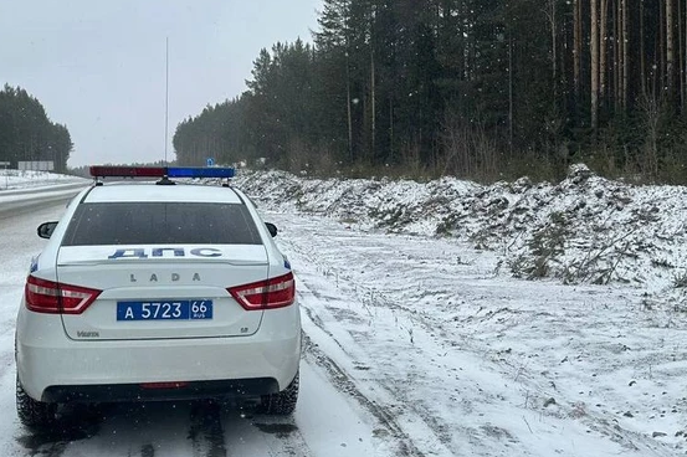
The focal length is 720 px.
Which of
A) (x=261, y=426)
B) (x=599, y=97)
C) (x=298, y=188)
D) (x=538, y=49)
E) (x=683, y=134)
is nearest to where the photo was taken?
(x=261, y=426)

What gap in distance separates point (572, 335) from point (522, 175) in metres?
13.3

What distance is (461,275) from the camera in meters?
11.8

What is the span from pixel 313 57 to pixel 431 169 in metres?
44.6

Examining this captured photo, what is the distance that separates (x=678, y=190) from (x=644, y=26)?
26.5m

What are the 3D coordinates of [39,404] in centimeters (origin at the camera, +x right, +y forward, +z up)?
(-196, 450, -113)

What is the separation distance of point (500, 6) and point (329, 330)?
3108cm

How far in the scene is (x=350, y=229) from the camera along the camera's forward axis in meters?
21.5

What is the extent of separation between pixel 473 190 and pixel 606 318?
39.8 ft

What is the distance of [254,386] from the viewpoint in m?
4.46

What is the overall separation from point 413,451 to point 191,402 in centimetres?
187

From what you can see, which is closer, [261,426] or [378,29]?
[261,426]

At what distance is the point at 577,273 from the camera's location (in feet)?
35.6

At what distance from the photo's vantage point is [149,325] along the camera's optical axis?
13.9 ft

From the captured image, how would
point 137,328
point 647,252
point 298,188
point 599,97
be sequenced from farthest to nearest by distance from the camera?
point 298,188 → point 599,97 → point 647,252 → point 137,328

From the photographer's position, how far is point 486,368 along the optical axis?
662 cm

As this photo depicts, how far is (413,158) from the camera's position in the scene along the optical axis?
38229 millimetres

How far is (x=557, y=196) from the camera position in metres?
15.8

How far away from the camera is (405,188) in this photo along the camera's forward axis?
24273 millimetres

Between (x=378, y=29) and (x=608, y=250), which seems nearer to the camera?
(x=608, y=250)

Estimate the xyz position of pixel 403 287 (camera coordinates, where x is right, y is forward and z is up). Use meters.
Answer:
(0.87, 10.91, -0.88)

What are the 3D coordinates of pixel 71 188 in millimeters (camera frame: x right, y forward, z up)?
(-24183, 61728, 3573)

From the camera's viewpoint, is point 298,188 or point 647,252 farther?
point 298,188
